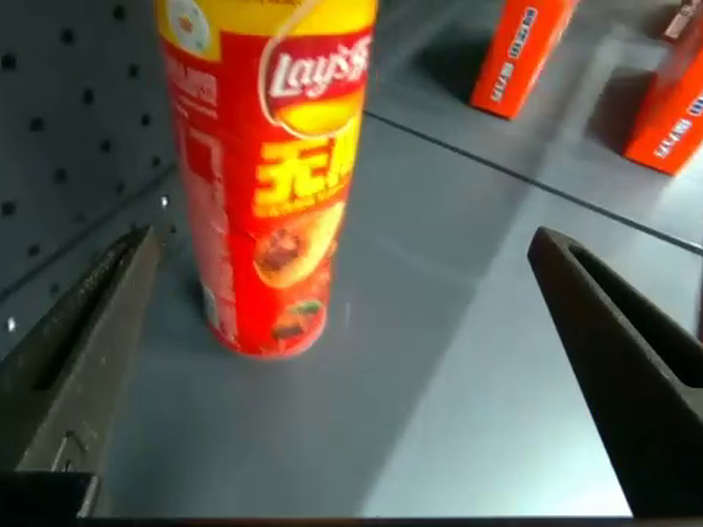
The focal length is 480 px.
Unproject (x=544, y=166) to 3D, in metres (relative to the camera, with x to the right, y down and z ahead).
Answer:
(0.144, -0.074, 0.379)

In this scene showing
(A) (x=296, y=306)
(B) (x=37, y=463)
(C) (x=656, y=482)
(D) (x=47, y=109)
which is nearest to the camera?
(B) (x=37, y=463)

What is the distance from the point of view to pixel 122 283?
0.10 metres

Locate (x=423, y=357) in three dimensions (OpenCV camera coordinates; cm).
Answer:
(3.8, 5.0, 26.1)

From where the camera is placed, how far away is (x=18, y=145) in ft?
0.56

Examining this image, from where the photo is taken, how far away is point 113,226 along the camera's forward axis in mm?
232

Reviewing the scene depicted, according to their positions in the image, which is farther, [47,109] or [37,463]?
[47,109]

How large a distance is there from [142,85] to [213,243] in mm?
86

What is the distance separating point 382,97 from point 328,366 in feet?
0.82

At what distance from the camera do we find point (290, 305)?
214 millimetres

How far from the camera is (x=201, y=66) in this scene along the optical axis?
0.429 feet

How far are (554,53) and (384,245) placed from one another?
0.32 m

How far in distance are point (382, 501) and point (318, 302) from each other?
0.304ft

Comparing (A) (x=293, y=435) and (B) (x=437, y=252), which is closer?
(A) (x=293, y=435)

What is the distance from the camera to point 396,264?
0.30m

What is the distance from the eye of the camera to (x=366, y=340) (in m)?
0.26

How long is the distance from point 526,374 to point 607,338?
0.18 metres

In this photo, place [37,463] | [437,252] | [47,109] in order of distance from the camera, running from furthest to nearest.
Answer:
[437,252] > [47,109] > [37,463]

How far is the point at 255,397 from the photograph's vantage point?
0.758ft

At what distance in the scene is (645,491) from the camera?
0.284ft

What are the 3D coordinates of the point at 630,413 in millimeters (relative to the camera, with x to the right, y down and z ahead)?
(50, 27, 91)

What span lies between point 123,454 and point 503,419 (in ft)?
0.59

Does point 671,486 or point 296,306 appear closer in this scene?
point 671,486
